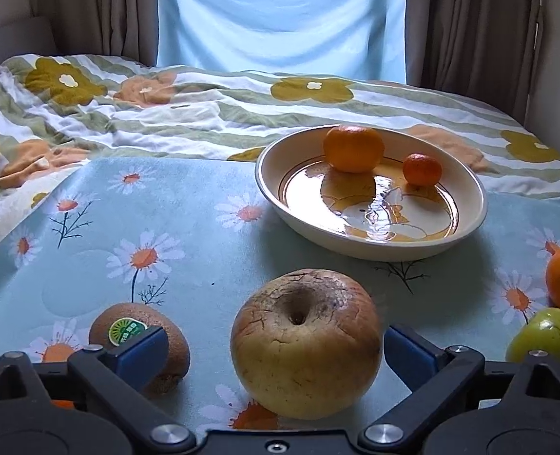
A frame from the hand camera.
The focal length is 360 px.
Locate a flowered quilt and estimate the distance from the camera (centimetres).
<195, 109>, 99.1 cm
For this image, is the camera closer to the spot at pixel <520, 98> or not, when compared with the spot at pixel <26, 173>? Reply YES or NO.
NO.
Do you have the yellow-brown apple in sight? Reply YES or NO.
YES.
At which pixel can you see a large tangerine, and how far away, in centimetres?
<354, 148>, 32.4 cm
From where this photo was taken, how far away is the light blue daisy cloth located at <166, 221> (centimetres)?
30.2 cm.
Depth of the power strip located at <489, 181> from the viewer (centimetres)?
I don't see any power strip in this image.
